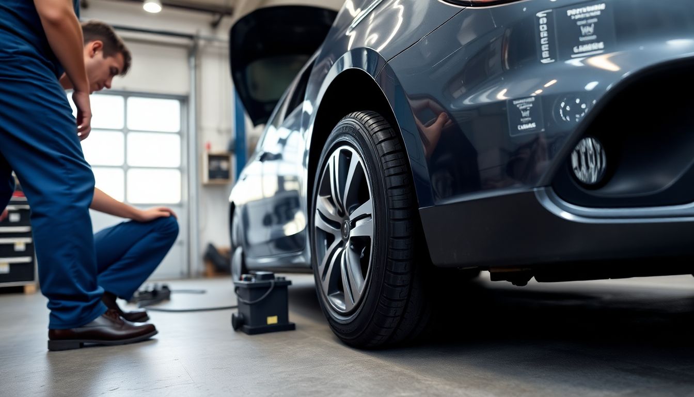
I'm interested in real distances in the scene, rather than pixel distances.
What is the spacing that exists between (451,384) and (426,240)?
0.31 metres

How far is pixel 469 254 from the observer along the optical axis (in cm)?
111

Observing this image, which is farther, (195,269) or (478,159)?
(195,269)

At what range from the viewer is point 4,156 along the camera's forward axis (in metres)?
1.59

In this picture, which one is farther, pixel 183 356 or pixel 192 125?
pixel 192 125

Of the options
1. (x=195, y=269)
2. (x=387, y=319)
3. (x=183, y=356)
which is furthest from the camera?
(x=195, y=269)

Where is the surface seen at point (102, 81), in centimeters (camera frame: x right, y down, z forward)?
(-95, -45, 207)

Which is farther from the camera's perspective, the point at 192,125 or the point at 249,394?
the point at 192,125

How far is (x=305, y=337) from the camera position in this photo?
5.74ft

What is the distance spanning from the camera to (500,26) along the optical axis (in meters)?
1.04

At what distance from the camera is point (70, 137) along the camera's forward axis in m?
1.62

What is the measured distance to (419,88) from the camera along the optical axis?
1.19m

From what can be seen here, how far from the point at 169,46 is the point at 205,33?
62cm

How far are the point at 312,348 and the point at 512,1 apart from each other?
1.05 metres

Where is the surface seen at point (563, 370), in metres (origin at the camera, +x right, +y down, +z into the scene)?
(0.47, 0.37, 1.15)

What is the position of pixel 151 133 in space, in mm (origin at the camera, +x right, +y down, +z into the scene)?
(-2953, -984, 8047)

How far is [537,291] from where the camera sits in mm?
2844

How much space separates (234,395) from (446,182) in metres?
0.62

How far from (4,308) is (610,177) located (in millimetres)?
3898

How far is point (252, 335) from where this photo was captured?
6.12 feet

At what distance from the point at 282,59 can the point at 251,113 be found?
0.41 m

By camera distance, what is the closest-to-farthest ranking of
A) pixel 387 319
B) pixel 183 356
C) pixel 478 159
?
pixel 478 159
pixel 387 319
pixel 183 356

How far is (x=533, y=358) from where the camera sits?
4.17ft
